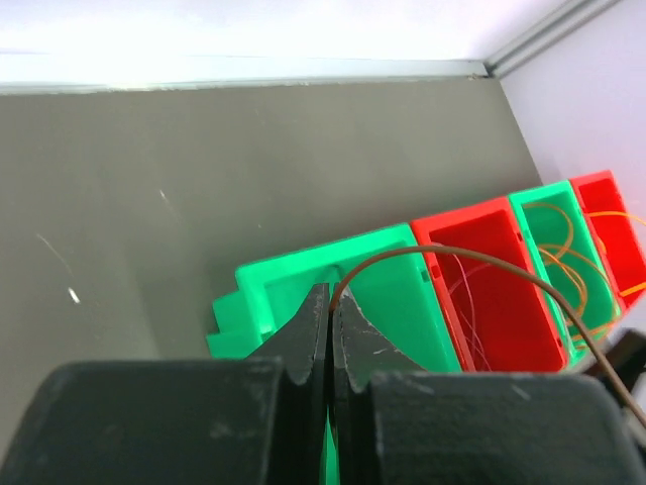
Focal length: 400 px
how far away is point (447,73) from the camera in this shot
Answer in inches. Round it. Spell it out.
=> Twenty inches.
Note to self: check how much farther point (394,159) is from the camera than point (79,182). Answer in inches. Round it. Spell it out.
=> Six inches.
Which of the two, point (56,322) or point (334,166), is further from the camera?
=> Point (334,166).
